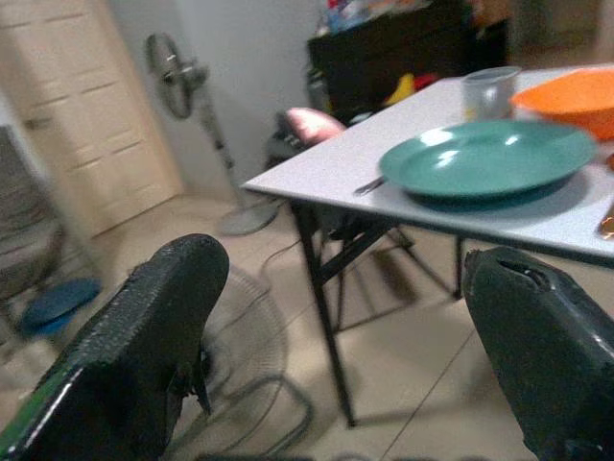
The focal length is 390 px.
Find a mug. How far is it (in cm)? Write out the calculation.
Position in the image: (489, 88)
Opposite edges: (464, 95), (514, 91)
Apparent size = √((514 - 464)² + (95 - 91)²) = 50 px
Real size ≈ 7.1 cm
Depth = focal length · real size / apparent size = 390 · 7.1 / 50 = 55.4 cm
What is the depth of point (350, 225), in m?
0.926
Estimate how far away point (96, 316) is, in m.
0.064
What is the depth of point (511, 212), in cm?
40.0
